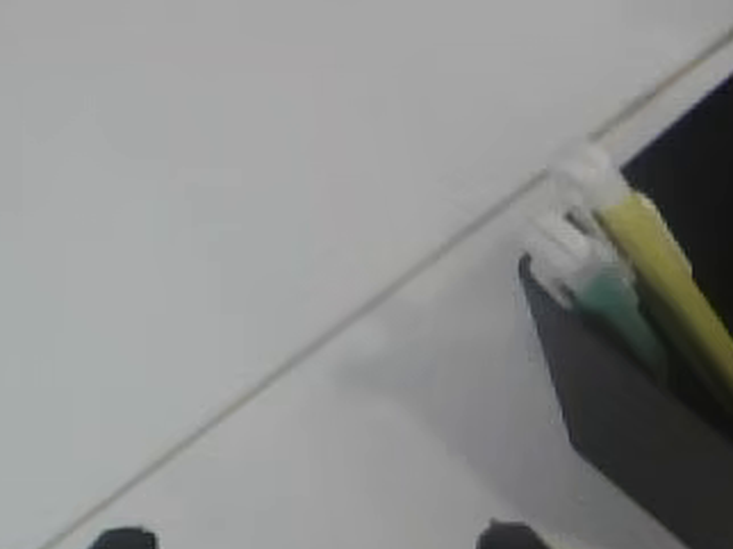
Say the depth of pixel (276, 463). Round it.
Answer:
About 0.35 meters.
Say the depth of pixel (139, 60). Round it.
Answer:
About 0.47 meters.
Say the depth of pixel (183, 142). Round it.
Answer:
About 0.44 meters.
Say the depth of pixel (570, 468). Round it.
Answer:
About 0.32 meters.
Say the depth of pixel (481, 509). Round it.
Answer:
About 0.33 meters.
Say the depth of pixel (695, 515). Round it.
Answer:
About 0.27 meters.
